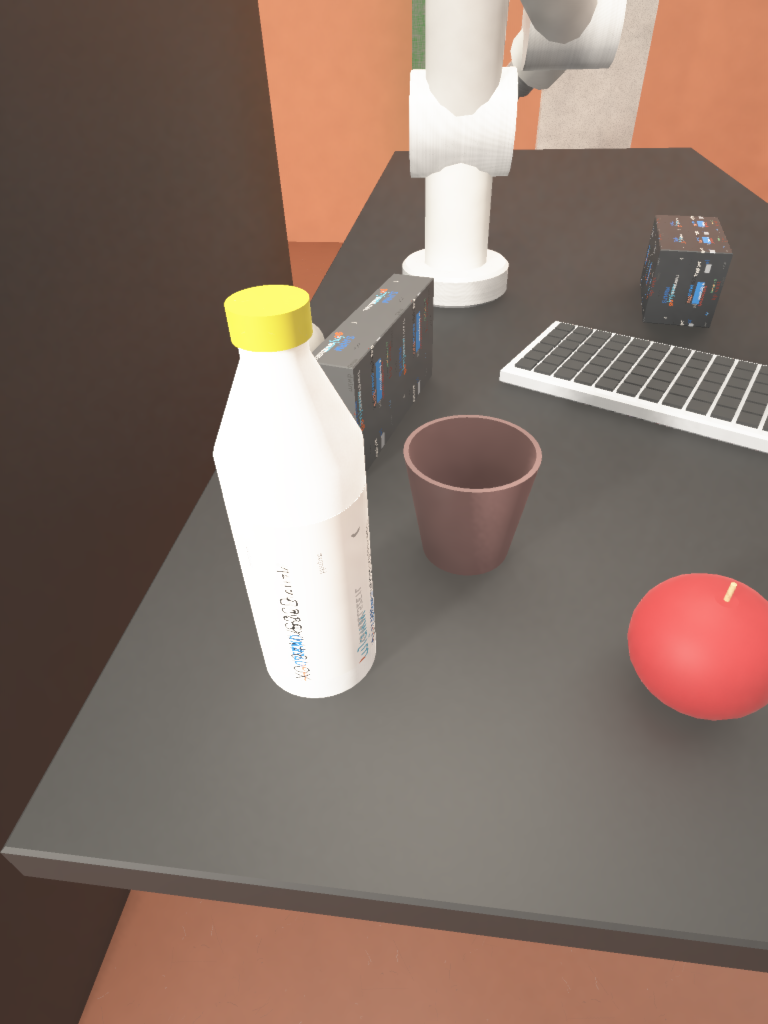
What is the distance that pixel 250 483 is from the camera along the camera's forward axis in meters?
0.236

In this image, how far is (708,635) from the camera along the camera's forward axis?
272mm

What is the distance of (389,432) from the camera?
507mm

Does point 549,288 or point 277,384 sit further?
point 549,288

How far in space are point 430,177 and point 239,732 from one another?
611mm

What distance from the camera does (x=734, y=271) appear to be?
0.786 m

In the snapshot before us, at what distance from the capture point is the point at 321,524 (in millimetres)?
250

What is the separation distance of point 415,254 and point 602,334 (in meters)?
0.276

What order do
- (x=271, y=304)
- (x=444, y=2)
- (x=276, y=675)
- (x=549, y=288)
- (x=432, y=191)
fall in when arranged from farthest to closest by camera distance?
(x=549, y=288)
(x=432, y=191)
(x=444, y=2)
(x=276, y=675)
(x=271, y=304)

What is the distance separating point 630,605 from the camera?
365mm

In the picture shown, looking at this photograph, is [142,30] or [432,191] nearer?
[432,191]

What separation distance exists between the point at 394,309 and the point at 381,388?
67 millimetres

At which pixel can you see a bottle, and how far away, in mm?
(296, 499), 238 mm

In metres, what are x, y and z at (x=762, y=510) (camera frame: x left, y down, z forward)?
(-0.263, -0.001, 0.427)

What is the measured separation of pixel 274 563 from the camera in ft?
0.855

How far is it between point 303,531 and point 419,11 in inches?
131.01

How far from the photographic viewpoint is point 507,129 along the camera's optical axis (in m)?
0.613

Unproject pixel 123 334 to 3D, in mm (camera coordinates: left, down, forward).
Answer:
(374, -255, 882)
